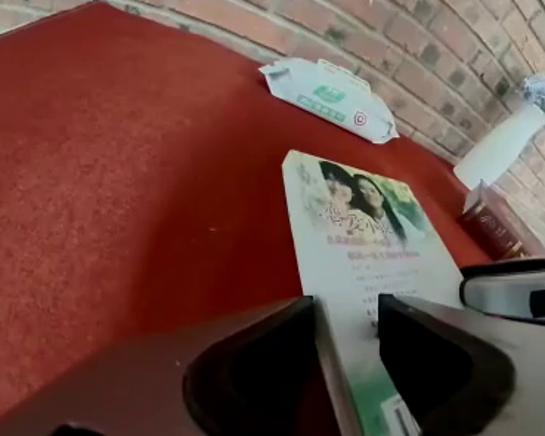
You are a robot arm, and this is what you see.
### At which pixel can you see the paperback, and how far away, in meters?
<365, 231>, 0.135 meters

